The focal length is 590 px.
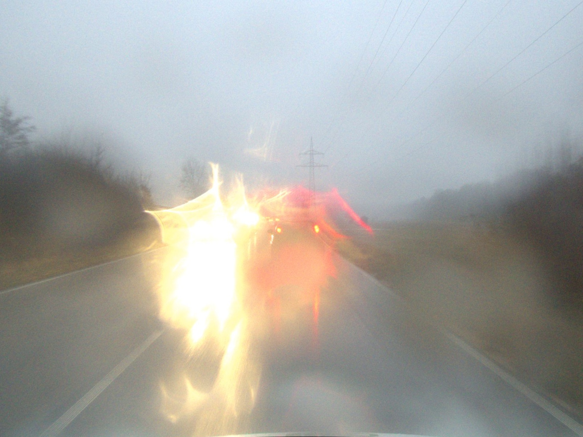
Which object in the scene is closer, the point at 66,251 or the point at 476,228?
the point at 476,228

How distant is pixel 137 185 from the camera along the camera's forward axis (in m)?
44.9

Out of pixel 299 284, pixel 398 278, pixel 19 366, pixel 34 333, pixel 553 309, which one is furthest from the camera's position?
pixel 299 284

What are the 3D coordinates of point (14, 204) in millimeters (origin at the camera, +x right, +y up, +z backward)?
(-11076, 523, -23725)

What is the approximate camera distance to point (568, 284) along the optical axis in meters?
10.4

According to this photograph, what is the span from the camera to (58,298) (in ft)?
35.5

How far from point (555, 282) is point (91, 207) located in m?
25.3

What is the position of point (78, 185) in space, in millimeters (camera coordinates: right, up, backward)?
(-10602, 1546, -29436)

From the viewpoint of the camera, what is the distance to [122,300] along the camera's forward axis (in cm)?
1068

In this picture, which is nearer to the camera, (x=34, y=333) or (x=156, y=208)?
(x=34, y=333)

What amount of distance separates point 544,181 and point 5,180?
800 inches

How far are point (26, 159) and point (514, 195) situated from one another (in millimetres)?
21572

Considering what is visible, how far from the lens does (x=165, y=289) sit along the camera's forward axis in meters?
12.1

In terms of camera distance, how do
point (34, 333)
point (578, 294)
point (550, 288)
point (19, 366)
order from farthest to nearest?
point (550, 288), point (578, 294), point (34, 333), point (19, 366)

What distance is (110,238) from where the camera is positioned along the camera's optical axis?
107 feet

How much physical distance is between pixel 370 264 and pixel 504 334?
9.95 metres

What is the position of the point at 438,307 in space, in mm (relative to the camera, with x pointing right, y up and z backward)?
(2460, -1428, -9818)

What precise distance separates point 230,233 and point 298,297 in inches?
783

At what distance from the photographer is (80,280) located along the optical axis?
544 inches

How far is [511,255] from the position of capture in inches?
544

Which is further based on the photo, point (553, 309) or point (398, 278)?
point (398, 278)

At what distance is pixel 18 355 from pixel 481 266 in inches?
440

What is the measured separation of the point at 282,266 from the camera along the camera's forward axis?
1703cm
